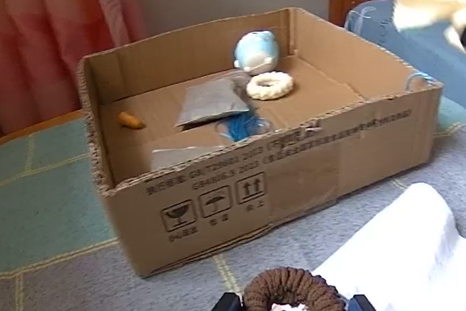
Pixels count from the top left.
### Comparing the pale blue plush toy with the open-topped brown cardboard box @ (255, 139), is it an error to call the pale blue plush toy the larger one?
A) no
B) yes
B)

### In a smallest-to-largest lineup, would putting the pale blue plush toy after the open-topped brown cardboard box @ (255, 139) be a mistake?
A) yes
B) no
A)

### With pixel rows counted downward from the top edge, which has the larger row number, the pale blue plush toy or the grey pouch?
A) the grey pouch
B) the pale blue plush toy
A)

